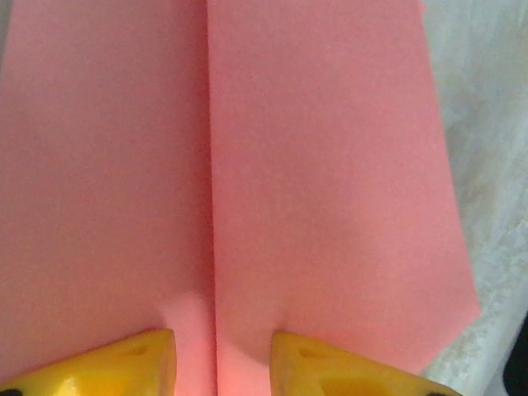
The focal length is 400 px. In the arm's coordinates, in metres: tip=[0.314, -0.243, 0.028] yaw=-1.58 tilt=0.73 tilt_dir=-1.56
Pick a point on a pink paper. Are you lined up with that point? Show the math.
Pink paper: pixel (340, 249)
Going straight down, the gripper lands at: (217, 345)
Error right in the image: about 0.033 m
Error up in the image: about 0.017 m
Image right, in the arm's axes = (cos(yaw), sin(yaw)) = (cos(-1.58), sin(-1.58)) = (-0.009, -1.000)
Image up, in the arm's axes = (-sin(yaw), cos(yaw)) = (1.000, -0.009)
Move = error right * image right + error up * image up = 0.033 * (-0.009, -1.000) + 0.017 * (1.000, -0.009) = (0.017, -0.033) m
Target = tip + move = (0.314, -0.243) + (0.017, -0.033) = (0.331, -0.276) m
Length of the move = sqrt(0.017^2 + (-0.033)^2) = 0.037 m
Lined up (within 0.02 m)? 0.037 >= 0.02, so no
